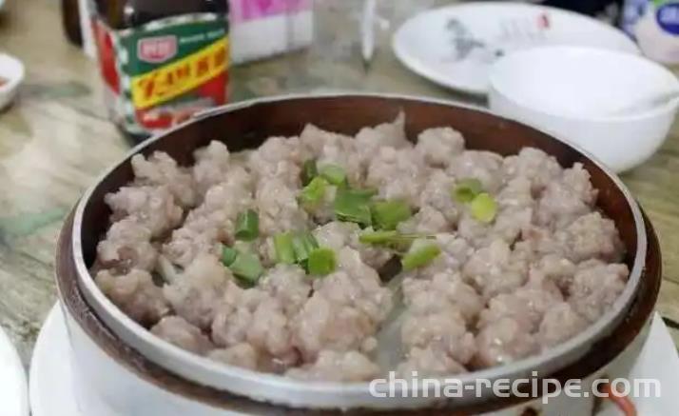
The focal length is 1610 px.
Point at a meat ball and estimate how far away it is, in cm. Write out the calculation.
Position in the image: (337, 367)
Endpoints: (285, 373), (377, 366)
Apparent size = √((377 − 285)² + (373 − 366)²) = 92 px
Actual size ≈ 3.3 cm
Distance from the camera = focal length × actual size ÷ apparent size = 1610 × 3.3 ÷ 92 = 57.8 cm
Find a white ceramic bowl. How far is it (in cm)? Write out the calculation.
Position in the image: (586, 100)
Endpoints: (491, 73), (671, 121)
Apparent size = √((671 − 491)² + (121 − 73)²) = 186 px
Actual size ≈ 10.3 cm
Distance from the camera = focal length × actual size ÷ apparent size = 1610 × 10.3 ÷ 186 = 89.2 cm
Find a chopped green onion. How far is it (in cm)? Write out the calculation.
Position in the image: (391, 239)
Endpoints: (358, 238), (432, 238)
Apparent size = 432 − 358 = 74 px
Actual size ≈ 3.0 cm
Distance from the camera = focal length × actual size ÷ apparent size = 1610 × 3.0 ÷ 74 = 65.3 cm
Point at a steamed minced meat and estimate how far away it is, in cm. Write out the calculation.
Position in the image: (356, 236)
Endpoints: (97, 251), (622, 255)
Apparent size = √((622 − 97)² + (255 − 251)²) = 525 px
Actual size ≈ 21.3 cm
Distance from the camera = focal length × actual size ÷ apparent size = 1610 × 21.3 ÷ 525 = 65.3 cm
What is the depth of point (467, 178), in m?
0.71
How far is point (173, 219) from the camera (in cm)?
67.7
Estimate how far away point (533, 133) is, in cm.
72.7
